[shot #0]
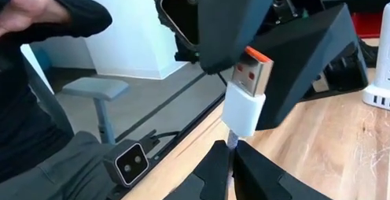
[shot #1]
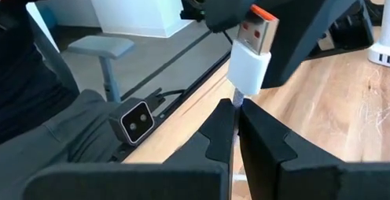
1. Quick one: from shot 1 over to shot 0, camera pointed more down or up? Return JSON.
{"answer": "up"}
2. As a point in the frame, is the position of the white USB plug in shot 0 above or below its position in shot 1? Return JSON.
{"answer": "below"}
